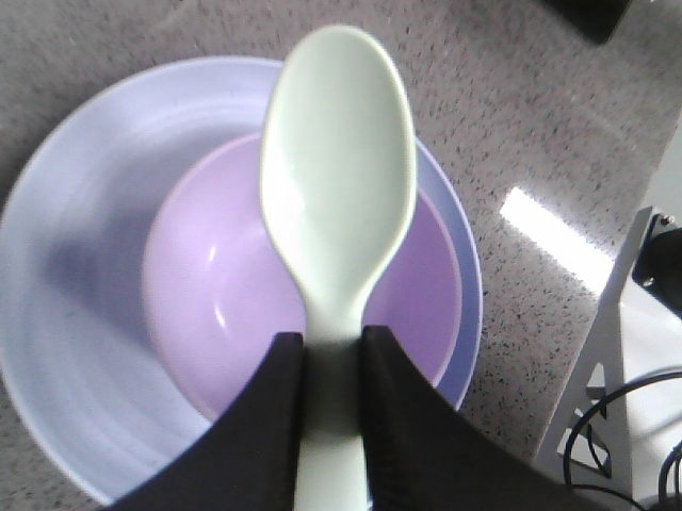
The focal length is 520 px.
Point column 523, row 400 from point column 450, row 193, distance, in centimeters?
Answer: 11.7 centimeters.
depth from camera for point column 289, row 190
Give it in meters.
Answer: 0.124 meters.
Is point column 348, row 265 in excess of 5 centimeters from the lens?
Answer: Yes.
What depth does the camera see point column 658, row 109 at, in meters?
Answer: 0.375 meters.
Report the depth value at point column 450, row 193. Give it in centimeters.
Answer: 27.2 centimeters.
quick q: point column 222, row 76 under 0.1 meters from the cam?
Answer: No.
